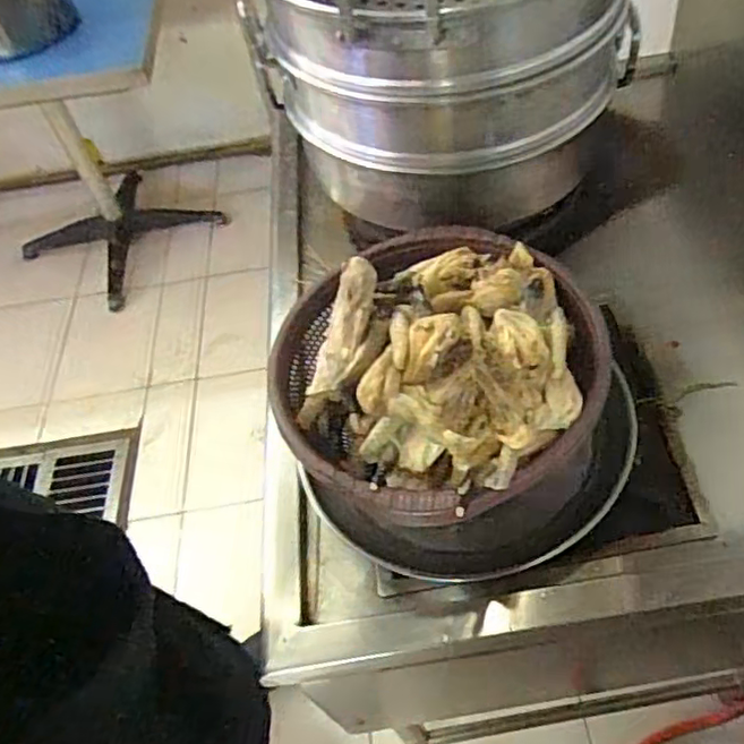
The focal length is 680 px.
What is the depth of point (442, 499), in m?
0.567
